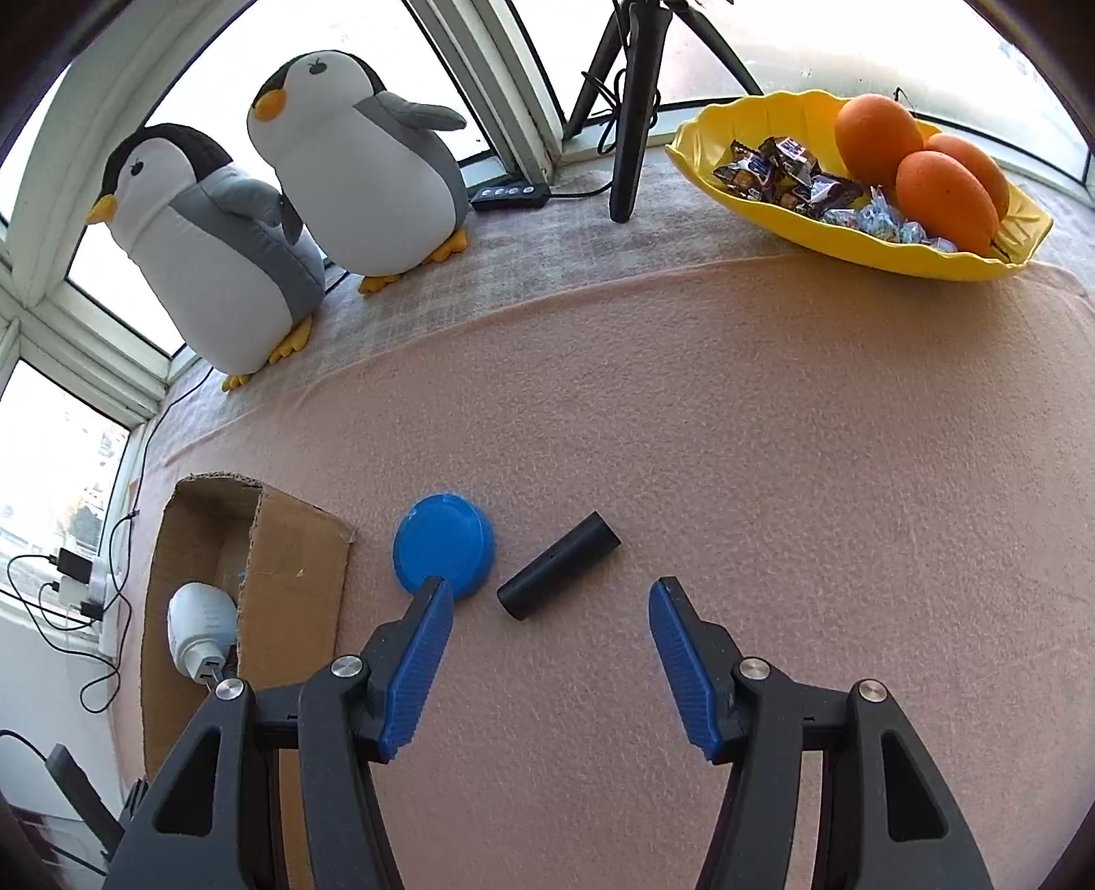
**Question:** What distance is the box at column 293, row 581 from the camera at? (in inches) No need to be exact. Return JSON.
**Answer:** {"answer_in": 7}

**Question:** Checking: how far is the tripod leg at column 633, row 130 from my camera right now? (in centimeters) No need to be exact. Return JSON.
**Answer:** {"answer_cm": 19}

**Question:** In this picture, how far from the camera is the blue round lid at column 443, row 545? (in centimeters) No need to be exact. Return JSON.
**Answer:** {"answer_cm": 18}

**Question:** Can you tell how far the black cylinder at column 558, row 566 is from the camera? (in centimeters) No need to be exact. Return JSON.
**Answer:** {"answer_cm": 16}

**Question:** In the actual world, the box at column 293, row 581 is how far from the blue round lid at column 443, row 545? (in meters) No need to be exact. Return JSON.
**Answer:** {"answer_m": 0.08}

